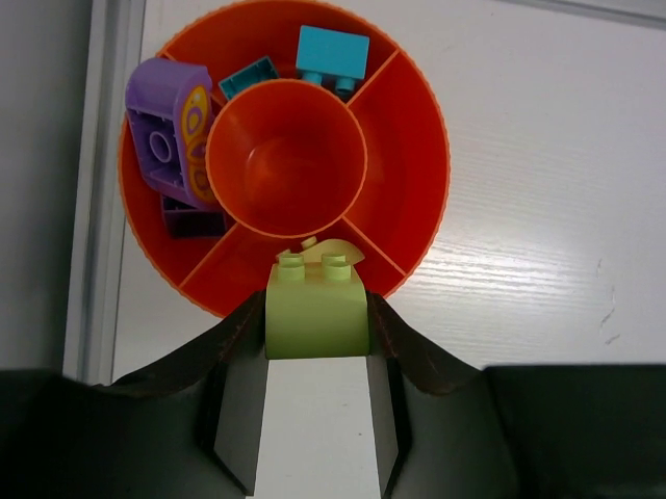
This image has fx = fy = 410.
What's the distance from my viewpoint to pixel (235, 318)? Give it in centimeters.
around 11.3 centimeters
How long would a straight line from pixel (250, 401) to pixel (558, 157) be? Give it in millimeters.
around 281 millimeters
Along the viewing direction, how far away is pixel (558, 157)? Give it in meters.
around 0.292 meters
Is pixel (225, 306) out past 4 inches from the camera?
yes
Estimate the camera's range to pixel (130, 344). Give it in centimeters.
around 27.1 centimeters
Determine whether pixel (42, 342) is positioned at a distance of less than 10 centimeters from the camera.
no
